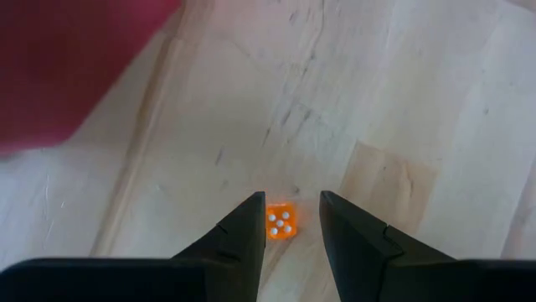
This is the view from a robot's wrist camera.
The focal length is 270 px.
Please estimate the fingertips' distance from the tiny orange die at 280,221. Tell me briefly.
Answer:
My estimate: 2cm.
